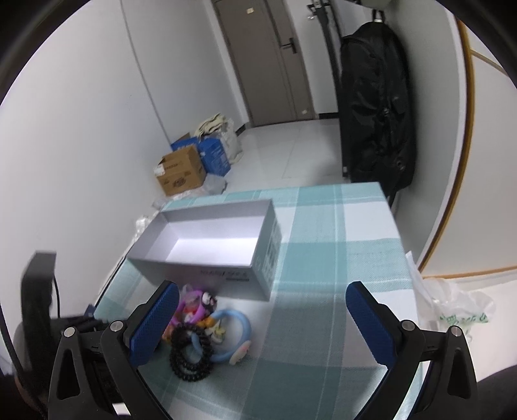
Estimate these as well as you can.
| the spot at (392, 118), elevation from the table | 90mm |
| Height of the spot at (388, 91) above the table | 145mm |
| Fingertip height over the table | 74mm |
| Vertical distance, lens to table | 183mm |
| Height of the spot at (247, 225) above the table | 24mm |
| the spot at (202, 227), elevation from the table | 25mm |
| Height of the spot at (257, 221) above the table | 30mm |
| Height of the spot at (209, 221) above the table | 35mm |
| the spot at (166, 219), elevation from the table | 45mm |
